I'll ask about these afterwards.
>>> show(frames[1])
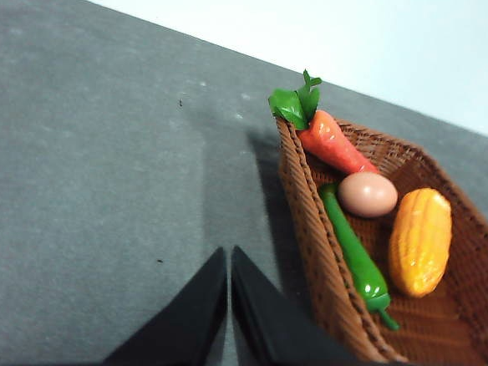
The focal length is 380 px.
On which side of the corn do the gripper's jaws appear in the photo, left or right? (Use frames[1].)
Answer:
left
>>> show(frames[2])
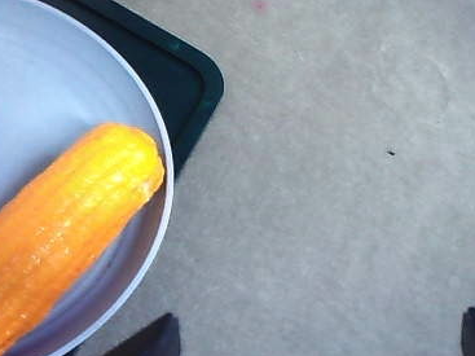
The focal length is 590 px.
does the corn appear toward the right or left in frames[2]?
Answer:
left
